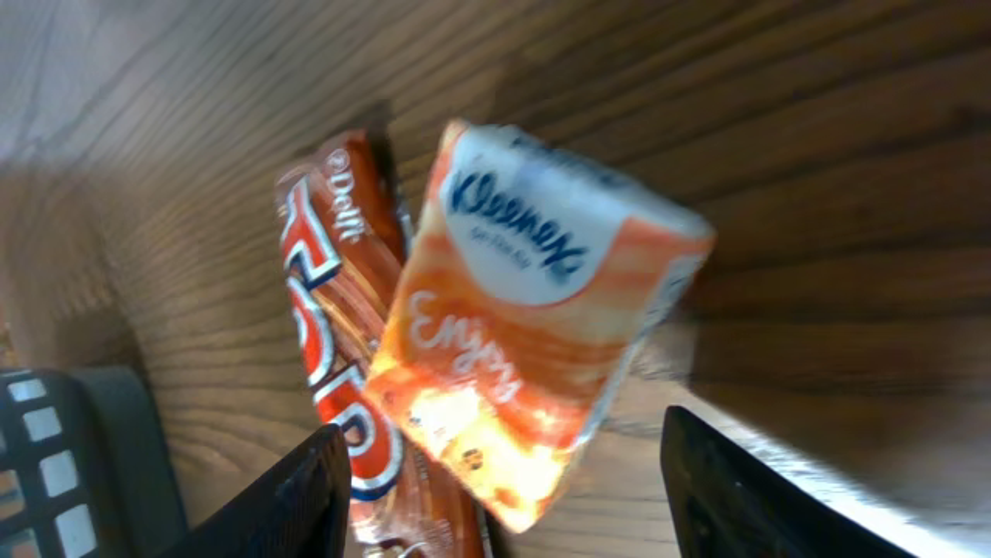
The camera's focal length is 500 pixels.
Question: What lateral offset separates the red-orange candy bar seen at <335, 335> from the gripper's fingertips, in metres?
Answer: left: 0.043m

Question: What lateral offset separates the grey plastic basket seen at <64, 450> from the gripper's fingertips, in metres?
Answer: left: 0.231m

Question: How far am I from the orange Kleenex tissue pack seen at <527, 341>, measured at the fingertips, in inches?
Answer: 0.9in

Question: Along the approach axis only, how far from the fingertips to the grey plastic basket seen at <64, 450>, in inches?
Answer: 5.2in

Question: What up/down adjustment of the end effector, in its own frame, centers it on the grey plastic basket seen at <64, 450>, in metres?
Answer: down: 0.126m

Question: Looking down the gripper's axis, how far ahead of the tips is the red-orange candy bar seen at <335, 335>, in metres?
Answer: 0.046m

